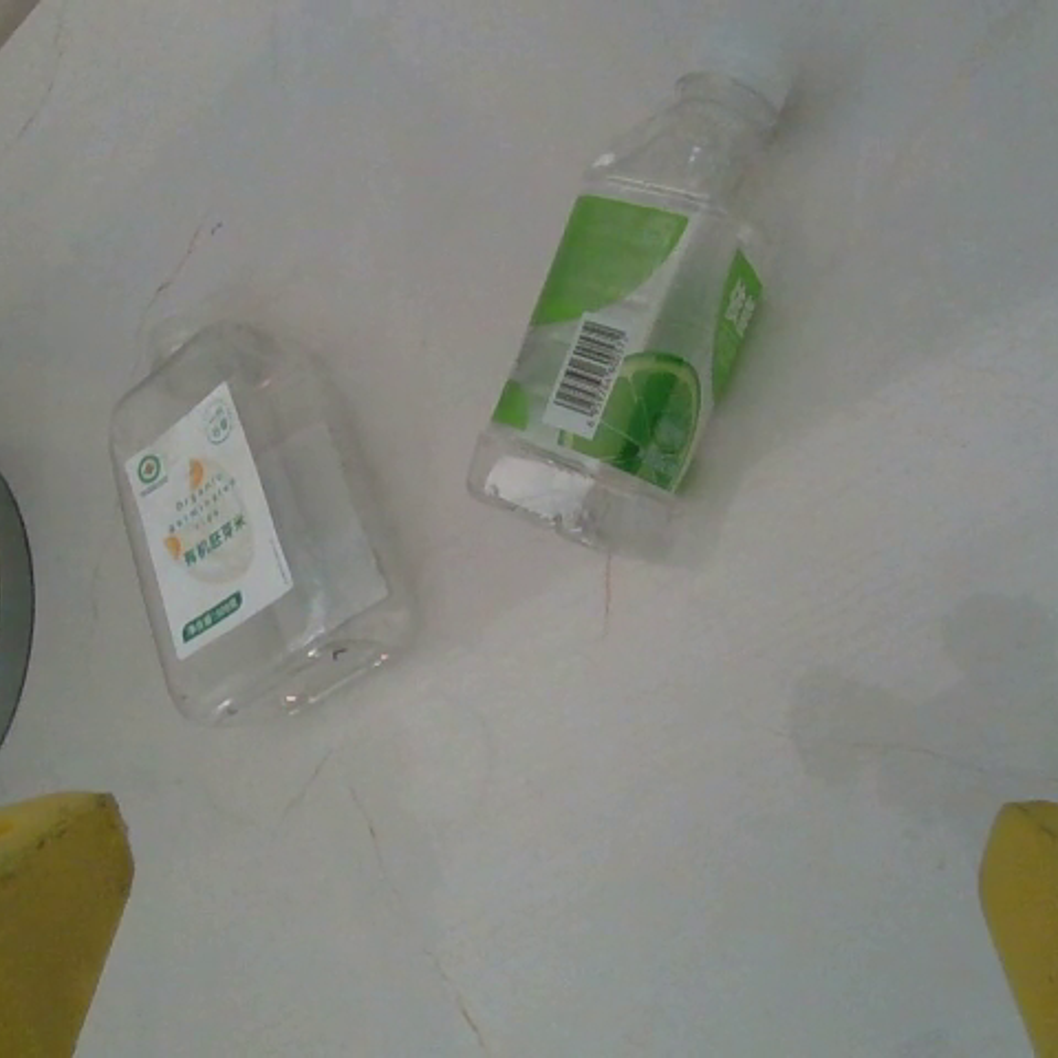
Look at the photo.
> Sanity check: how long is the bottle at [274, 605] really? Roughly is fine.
15 cm
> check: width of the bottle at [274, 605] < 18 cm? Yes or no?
yes
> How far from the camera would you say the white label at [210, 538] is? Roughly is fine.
31 cm
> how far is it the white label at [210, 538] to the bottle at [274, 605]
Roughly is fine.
4 cm
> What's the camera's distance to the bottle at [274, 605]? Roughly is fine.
30 cm
